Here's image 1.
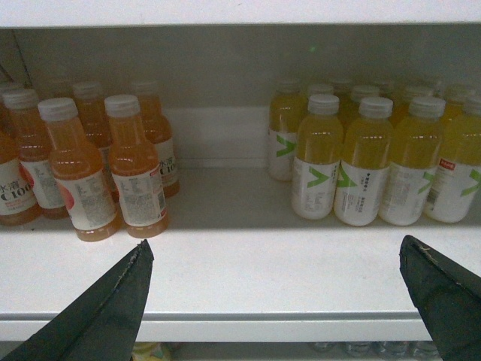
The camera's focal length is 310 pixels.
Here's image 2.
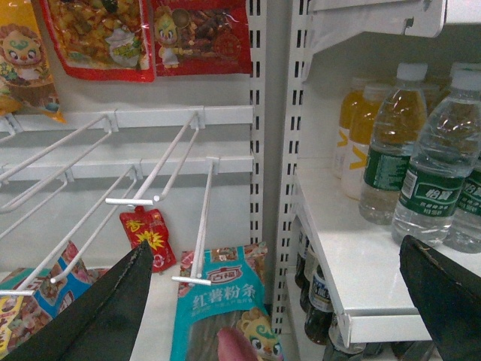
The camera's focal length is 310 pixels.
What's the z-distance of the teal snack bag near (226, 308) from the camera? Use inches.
The camera is separated from the teal snack bag near (226, 308) by 21.5 inches.
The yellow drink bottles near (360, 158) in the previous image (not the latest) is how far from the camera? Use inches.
The depth of the yellow drink bottles near (360, 158) in the previous image (not the latest) is 15.7 inches.
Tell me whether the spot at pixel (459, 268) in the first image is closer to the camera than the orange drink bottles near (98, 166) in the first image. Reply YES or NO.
YES.
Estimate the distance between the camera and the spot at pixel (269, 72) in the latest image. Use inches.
The camera depth at the spot at pixel (269, 72) in the latest image is 20.9 inches.
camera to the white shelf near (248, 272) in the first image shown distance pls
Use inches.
The white shelf near (248, 272) in the first image shown has a depth from the camera of 14.8 inches.
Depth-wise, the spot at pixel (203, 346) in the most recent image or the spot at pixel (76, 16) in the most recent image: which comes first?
Between the spot at pixel (203, 346) in the most recent image and the spot at pixel (76, 16) in the most recent image, the lens is nearest to the spot at pixel (76, 16) in the most recent image.
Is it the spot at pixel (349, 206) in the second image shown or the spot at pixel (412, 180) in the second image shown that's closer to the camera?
Comparing how far the spot at pixel (349, 206) in the second image shown and the spot at pixel (412, 180) in the second image shown are from the camera, the nearer is the spot at pixel (412, 180) in the second image shown.
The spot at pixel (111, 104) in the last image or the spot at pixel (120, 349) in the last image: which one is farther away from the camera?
Comparing how far the spot at pixel (111, 104) in the last image and the spot at pixel (120, 349) in the last image are from the camera, the farther is the spot at pixel (111, 104) in the last image.
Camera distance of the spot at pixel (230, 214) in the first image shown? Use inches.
In camera coordinates, the spot at pixel (230, 214) in the first image shown has a depth of 18.9 inches.
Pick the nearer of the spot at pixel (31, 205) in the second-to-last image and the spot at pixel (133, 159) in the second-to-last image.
Measured from the camera, the closer of the spot at pixel (31, 205) in the second-to-last image and the spot at pixel (133, 159) in the second-to-last image is the spot at pixel (133, 159) in the second-to-last image.
